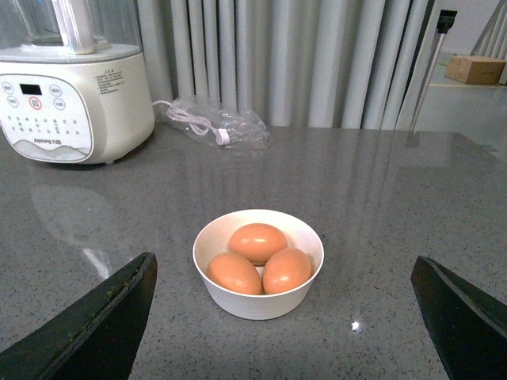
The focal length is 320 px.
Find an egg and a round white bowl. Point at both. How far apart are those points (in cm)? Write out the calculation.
Egg: pixel (287, 269), depth ≈ 26.6 cm
Round white bowl: pixel (211, 241), depth ≈ 31.6 cm
Offset across the image ≈ 7.3 cm
Depth offset = 31.6 - 26.6 = 5.0 cm
Distance = sqrt(offset across the image^2 + depth offset^2) = sqrt(7.3^2 + 5.0^2) = 8.8 cm
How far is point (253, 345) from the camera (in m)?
0.255
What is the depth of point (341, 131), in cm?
72.5
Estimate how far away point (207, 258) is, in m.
0.304
